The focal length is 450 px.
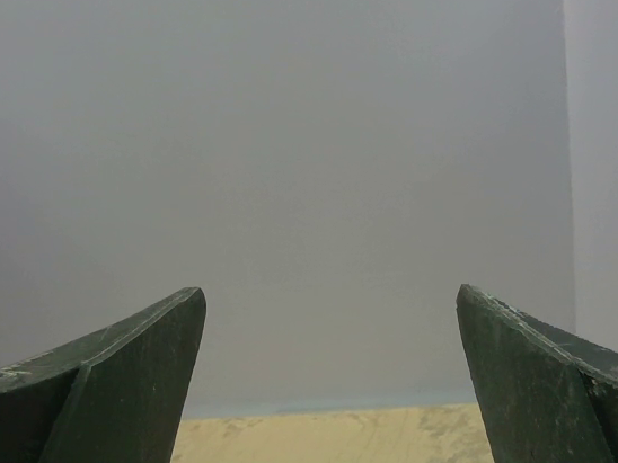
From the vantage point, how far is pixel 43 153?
826 millimetres

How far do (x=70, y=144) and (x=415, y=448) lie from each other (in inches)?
30.68

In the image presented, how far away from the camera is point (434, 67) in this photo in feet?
2.239

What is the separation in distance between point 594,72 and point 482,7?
190mm

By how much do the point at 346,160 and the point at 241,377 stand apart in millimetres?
457

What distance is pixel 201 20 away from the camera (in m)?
0.729

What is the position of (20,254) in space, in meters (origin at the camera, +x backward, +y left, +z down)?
(-0.878, 0.556, 0.044)

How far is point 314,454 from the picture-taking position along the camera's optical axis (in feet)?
2.260

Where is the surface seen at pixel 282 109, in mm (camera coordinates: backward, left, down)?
(-736, 43, -199)

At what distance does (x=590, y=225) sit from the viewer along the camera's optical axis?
640 millimetres

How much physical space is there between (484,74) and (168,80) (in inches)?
20.15

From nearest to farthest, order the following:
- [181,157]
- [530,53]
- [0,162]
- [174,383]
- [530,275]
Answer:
[174,383] < [530,53] < [530,275] < [181,157] < [0,162]

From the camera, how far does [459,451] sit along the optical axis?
637 millimetres

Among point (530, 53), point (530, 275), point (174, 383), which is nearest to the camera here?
point (174, 383)

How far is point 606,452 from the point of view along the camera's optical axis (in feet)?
0.218

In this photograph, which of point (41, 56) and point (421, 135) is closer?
point (421, 135)

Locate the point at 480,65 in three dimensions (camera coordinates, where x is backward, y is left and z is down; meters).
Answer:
(-0.671, -0.264, -0.255)

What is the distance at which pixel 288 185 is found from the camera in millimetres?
760

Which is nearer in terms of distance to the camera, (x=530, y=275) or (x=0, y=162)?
(x=530, y=275)

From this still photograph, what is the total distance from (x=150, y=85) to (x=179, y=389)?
73.7cm

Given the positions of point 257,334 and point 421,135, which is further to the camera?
point 257,334

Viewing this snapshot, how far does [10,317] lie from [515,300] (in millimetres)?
971

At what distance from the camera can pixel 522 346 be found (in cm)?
9.6
